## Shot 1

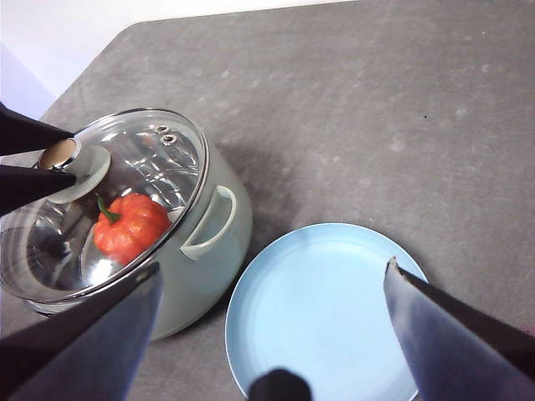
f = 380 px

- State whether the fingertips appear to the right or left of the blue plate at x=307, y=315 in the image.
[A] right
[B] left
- B
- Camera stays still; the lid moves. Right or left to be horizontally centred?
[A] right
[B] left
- A
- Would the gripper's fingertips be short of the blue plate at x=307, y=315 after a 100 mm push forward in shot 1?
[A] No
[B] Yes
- B
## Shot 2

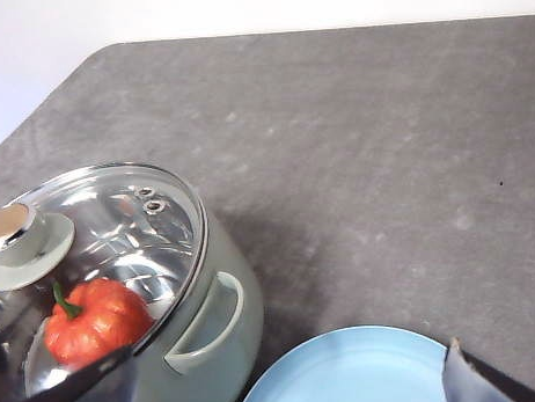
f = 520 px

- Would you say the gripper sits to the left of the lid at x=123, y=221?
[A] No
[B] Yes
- A
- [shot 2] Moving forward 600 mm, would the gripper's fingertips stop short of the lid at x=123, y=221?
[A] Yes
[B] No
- B
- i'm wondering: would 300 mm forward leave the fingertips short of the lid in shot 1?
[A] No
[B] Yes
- A
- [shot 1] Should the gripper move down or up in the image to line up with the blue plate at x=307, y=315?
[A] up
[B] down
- B
